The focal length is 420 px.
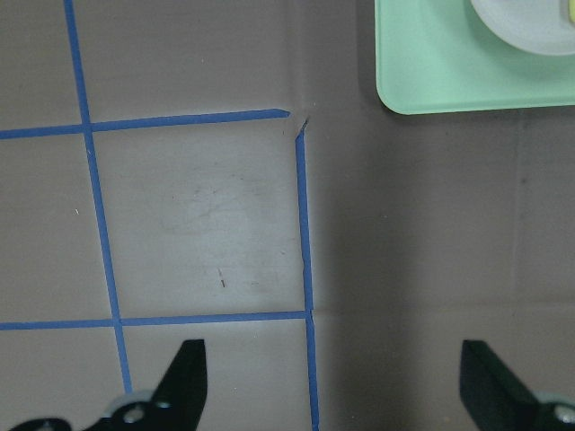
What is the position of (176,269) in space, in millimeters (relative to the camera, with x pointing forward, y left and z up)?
(502, 139, -67)

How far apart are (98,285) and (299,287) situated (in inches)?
9.72

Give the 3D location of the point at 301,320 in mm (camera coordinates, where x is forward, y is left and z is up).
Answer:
(507, -12, -129)

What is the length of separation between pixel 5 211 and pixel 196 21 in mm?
320

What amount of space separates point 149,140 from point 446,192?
34.2cm

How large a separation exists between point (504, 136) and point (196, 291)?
39.7cm

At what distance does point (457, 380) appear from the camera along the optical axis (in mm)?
514

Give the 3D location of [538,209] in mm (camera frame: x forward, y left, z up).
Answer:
(471, -281, 6)

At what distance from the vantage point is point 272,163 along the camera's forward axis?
1.553ft

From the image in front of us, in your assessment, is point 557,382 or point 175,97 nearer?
point 175,97

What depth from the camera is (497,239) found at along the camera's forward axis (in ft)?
1.573

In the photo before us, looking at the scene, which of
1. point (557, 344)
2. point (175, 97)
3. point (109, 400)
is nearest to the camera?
point (175, 97)

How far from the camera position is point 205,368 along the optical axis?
14.8 cm

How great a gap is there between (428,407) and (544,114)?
374 mm

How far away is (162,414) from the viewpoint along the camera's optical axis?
0.354ft

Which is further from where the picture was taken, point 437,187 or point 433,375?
point 433,375

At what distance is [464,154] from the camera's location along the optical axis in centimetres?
46.3

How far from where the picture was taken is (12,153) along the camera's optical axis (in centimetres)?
48.3

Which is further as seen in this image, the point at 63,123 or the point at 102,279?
the point at 102,279

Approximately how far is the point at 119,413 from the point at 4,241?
0.508m

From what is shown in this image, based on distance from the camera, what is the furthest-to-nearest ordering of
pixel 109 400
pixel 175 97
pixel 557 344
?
pixel 109 400
pixel 557 344
pixel 175 97

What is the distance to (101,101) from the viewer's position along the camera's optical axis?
46.8 centimetres

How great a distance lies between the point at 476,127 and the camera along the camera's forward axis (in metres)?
0.457
